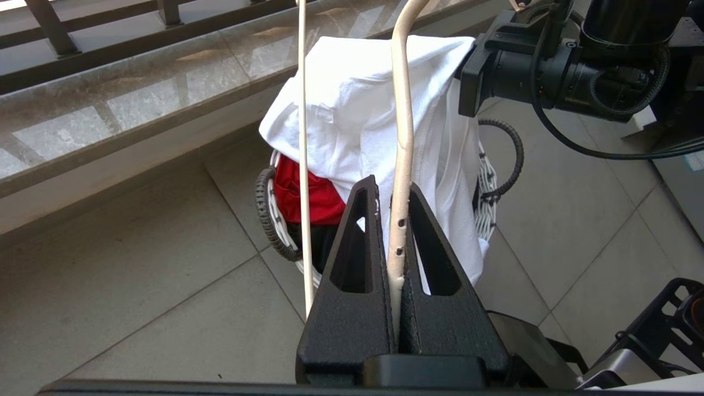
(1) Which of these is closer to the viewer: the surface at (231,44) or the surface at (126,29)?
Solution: surface at (126,29)
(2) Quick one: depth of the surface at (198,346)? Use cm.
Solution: 69.8
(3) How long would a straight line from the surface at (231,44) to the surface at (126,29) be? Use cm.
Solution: 14.8
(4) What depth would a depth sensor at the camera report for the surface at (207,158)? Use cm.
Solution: 77.1
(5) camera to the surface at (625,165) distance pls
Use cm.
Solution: 131.6
